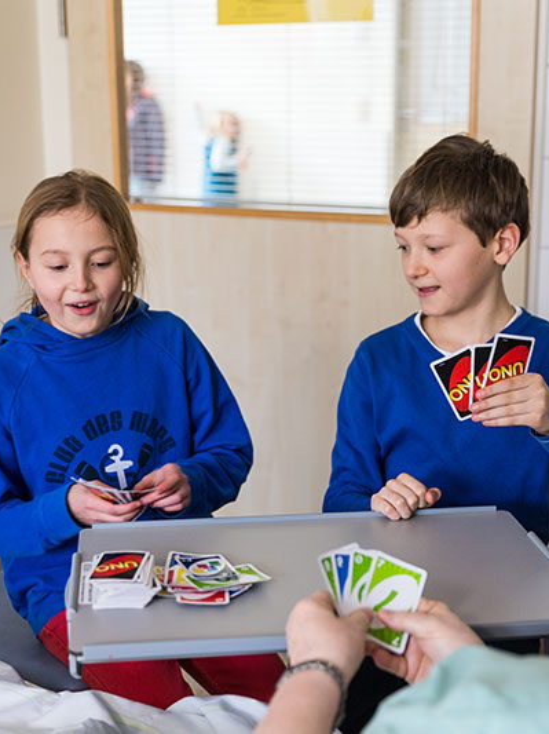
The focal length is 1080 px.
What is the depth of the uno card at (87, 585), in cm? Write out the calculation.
Edge pixels: (87, 561), (85, 605)
Physical size ≈ 6.4 cm
Size in the image = sqrt((87 - 85)^2 + (605 - 561)^2) = 44 px
Distance = focal length * physical size / size in the image = 1080 * 6.4 / 44 = 157.1 cm
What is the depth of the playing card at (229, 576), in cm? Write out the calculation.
Edge pixels: (192, 581), (267, 573)
Physical size ≈ 10.9 cm
Size in the image = sqrt((267 - 192)^2 + (581 - 573)^2) = 75 px
Distance = focal length * physical size / size in the image = 1080 * 10.9 / 75 = 157.0 cm
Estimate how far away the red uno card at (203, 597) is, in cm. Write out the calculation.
Edge pixels: (174, 597), (231, 597)
Physical size ≈ 8.0 cm
Size in the image = 231 - 174 = 57 px
Distance = focal length * physical size / size in the image = 1080 * 8.0 / 57 = 151.6 cm
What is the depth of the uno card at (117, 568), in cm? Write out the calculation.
Edge pixels: (94, 562), (151, 564)
Physical size ≈ 8.3 cm
Size in the image = sqrt((151 - 94)^2 + (564 - 562)^2) = 57 px
Distance = focal length * physical size / size in the image = 1080 * 8.3 / 57 = 157.3 cm
